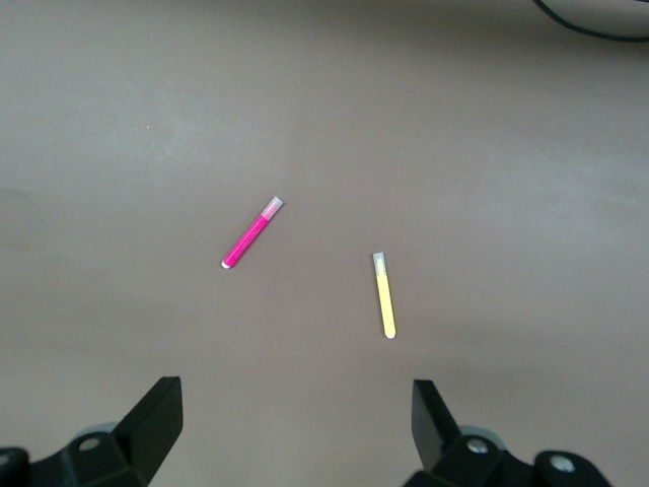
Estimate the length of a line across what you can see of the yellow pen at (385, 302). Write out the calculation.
Actual span ≈ 13.3 cm
Opposite edges: (378, 252), (391, 338)
Apparent span = √((391 - 378)² + (338 - 252)²) = 87 px
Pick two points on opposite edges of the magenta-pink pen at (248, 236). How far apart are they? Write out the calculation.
Actual span ≈ 13.3 cm
Opposite edges: (224, 267), (279, 198)
Apparent span = √((279 - 224)² + (267 - 198)²) = 88 px
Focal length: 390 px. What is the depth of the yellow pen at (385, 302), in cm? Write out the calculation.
Depth = focal length · actual span / apparent span = 390 · 13.3 / 87 = 59.6 cm
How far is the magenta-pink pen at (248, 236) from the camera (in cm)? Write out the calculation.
Depth = focal length · actual span / apparent span = 390 · 13.3 / 88 = 58.9 cm
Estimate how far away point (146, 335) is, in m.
0.613
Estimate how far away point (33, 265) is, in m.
0.605
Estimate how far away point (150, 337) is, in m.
0.613
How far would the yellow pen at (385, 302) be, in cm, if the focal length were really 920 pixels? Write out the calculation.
Depth = focal length · actual span / apparent span = 920 · 13.3 / 87 = 140.6 cm
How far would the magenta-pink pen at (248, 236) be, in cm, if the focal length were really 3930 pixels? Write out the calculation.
Depth = focal length · actual span / apparent span = 3930 · 13.3 / 88 = 594.0 cm
